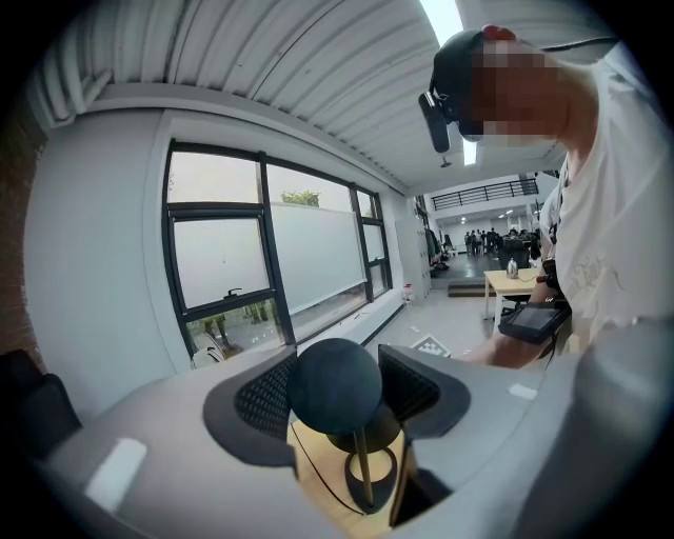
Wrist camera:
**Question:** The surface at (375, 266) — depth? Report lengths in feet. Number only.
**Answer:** 10.3

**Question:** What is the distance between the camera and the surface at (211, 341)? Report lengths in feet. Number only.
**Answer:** 3.6

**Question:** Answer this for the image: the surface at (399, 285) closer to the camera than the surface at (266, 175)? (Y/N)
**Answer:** N.

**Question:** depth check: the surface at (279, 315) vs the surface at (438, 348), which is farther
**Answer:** surface at (279, 315)

